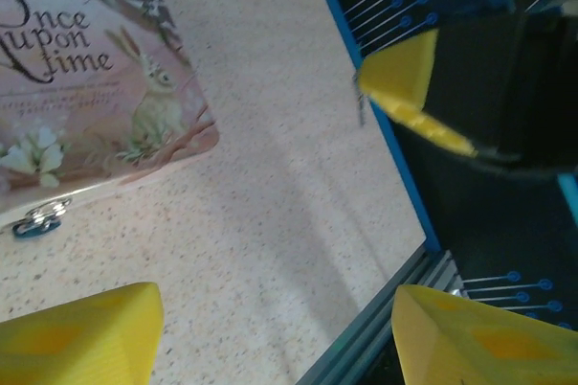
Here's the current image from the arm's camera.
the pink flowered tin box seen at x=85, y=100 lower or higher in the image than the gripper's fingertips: higher
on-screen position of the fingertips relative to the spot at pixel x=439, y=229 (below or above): below
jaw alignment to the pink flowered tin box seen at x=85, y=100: left: 11.1 cm, up: 1.0 cm
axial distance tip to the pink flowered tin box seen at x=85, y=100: 13.8 cm
